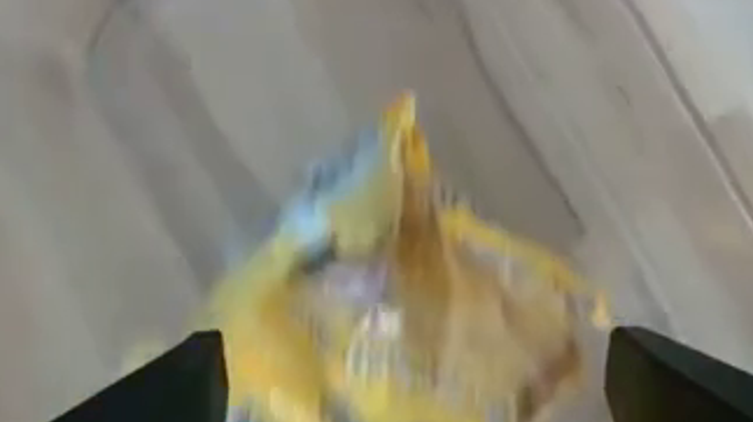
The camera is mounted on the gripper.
Find the distance between the yellow noodle packet and the camera. Roughly is fine. Spell it out.
Eight inches.
